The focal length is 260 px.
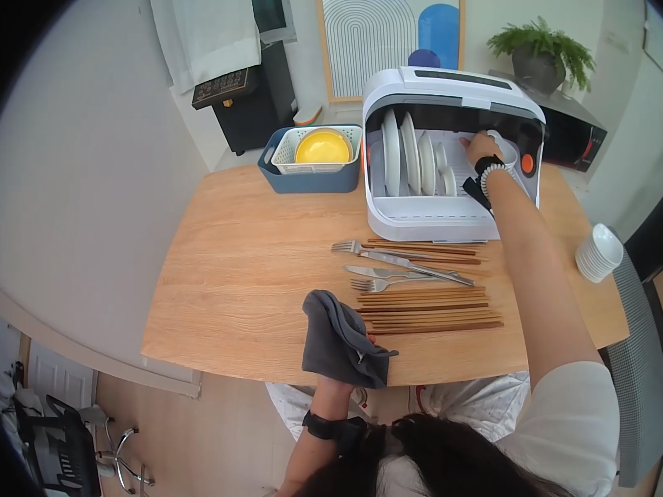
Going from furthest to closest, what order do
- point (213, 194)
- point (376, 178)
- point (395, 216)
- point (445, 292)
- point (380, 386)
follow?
point (213, 194) > point (376, 178) > point (395, 216) > point (445, 292) > point (380, 386)

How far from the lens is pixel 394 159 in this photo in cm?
40.2

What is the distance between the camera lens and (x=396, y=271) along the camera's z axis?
18.30 inches

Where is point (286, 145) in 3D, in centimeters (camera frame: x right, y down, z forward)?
(-12.3, -26.9, 62.0)

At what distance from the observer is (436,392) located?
72.5 cm

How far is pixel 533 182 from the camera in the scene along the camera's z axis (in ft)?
1.32

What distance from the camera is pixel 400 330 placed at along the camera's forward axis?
0.40m

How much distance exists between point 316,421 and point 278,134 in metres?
0.66

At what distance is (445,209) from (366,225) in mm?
169

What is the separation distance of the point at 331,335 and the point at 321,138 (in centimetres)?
46.9

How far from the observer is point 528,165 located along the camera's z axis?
408 millimetres

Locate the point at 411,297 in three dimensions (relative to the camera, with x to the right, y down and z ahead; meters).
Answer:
(0.139, 0.086, 0.425)

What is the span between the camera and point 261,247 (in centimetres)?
55.4

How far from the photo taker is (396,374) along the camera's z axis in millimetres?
355

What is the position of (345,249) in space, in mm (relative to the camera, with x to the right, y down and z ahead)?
(28, 1, 513)

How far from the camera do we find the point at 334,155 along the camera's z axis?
0.60 metres

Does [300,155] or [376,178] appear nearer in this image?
[376,178]

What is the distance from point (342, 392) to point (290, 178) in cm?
47.4

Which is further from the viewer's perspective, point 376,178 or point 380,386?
point 376,178

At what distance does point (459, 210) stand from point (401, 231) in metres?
0.14

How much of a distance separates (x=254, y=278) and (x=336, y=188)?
0.28m

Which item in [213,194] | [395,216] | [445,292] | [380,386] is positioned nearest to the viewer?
[380,386]

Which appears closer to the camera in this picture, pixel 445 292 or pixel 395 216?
pixel 445 292
